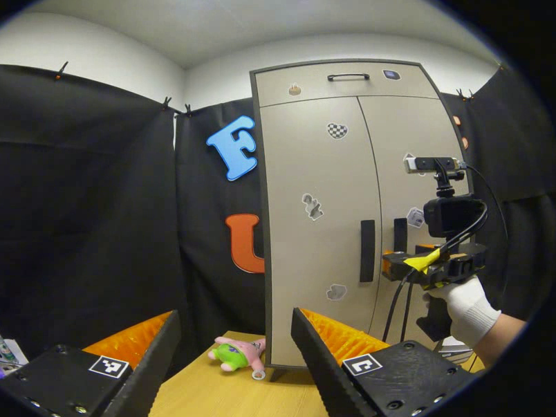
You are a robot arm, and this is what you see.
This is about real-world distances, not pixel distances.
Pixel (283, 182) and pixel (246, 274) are 67 centimeters apart.
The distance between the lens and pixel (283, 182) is 48 centimeters.
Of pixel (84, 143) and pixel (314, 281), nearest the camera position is pixel (314, 281).
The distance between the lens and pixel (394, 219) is 43 centimeters.
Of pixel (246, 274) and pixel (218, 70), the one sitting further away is pixel (218, 70).
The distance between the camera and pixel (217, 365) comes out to 65 centimeters.
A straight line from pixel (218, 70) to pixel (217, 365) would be 210 centimeters long.
